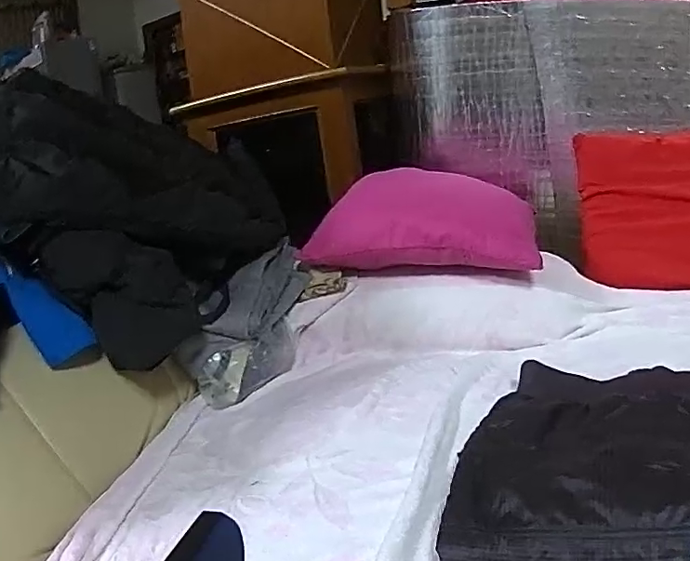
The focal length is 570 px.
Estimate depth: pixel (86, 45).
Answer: about 402 centimetres
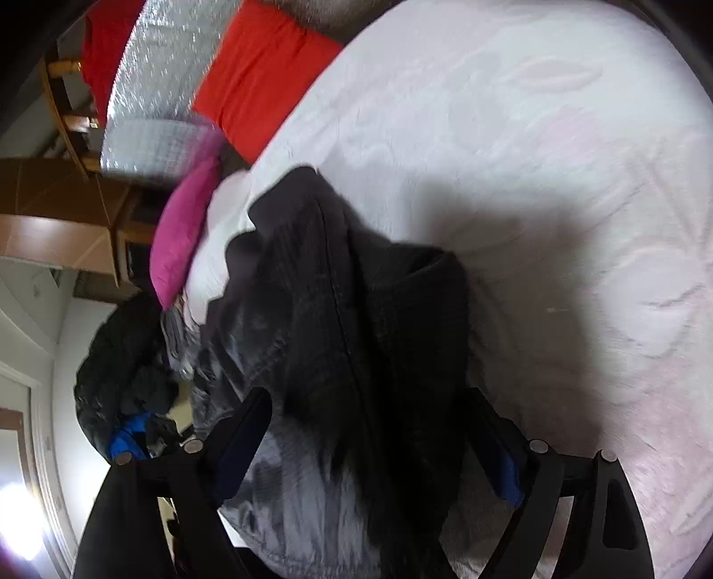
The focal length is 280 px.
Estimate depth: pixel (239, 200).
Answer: about 54 centimetres
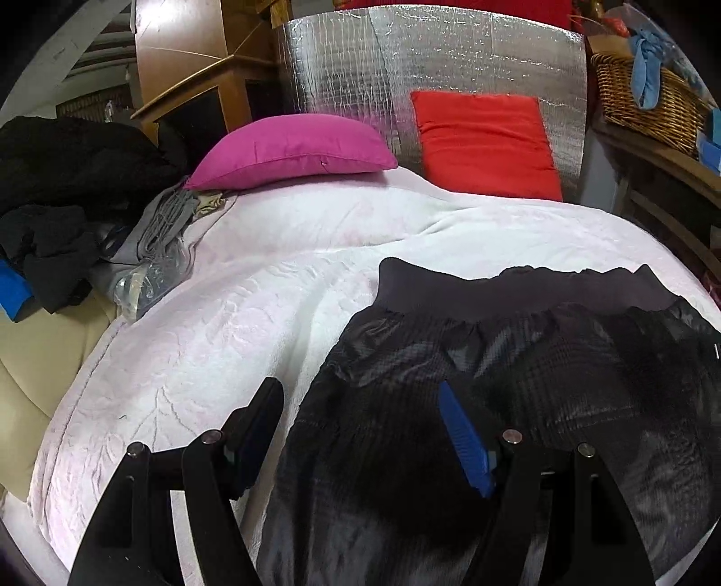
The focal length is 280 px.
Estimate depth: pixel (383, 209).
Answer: about 45 centimetres
